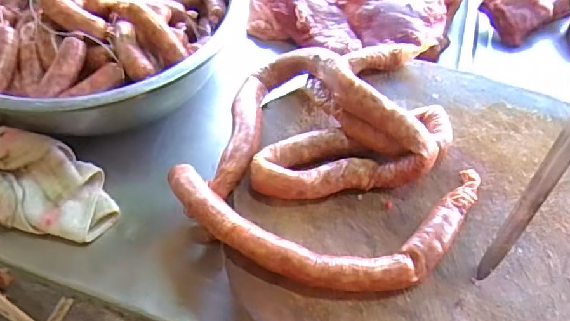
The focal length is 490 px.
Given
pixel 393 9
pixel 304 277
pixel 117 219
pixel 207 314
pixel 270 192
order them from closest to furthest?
1. pixel 304 277
2. pixel 270 192
3. pixel 207 314
4. pixel 117 219
5. pixel 393 9

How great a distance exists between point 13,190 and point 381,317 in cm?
39.5

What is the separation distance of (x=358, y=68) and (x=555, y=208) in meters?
0.24

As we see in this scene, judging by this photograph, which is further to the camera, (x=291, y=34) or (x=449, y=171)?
(x=291, y=34)

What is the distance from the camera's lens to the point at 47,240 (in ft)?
1.74

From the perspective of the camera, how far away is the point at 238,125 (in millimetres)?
473

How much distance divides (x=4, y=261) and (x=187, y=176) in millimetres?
225

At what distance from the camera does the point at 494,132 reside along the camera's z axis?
1.634ft

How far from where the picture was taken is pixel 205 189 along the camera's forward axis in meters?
0.43

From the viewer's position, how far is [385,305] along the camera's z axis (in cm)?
38.5

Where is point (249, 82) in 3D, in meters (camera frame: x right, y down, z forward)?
(-0.038, -0.084, 0.529)

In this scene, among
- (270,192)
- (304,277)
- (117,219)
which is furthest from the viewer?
(117,219)

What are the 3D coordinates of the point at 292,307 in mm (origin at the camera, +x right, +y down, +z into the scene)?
(7, 116, 382)

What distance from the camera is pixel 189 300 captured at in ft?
1.61

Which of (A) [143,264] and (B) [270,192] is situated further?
(A) [143,264]

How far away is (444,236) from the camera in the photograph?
15.94 inches

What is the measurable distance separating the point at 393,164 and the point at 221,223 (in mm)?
164

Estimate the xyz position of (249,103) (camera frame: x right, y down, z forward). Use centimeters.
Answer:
(-3.5, -5.8, 49.8)

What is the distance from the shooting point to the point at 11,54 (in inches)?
21.76

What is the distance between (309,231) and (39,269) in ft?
0.93

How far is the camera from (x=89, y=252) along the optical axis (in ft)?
1.72

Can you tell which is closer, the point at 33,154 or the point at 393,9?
the point at 33,154

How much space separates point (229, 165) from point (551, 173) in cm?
26.3
